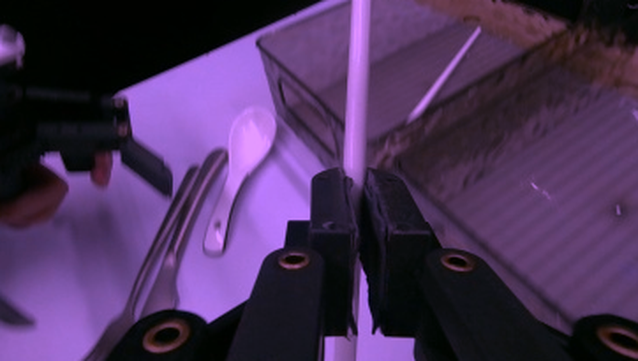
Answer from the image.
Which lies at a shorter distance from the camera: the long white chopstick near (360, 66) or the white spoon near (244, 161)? The long white chopstick
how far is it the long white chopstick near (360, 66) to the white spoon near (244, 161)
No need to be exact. 9 inches
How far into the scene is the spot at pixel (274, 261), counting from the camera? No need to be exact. 3 inches
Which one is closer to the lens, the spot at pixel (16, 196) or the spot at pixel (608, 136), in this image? The spot at pixel (16, 196)
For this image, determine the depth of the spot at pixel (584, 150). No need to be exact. 11 inches
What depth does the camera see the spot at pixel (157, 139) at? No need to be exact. 15 inches
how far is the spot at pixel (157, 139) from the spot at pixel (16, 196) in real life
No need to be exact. 6 inches
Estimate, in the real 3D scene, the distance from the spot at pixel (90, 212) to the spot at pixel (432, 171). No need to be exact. 11 inches
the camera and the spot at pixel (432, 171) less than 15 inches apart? Yes
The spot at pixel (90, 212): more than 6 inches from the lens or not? Yes
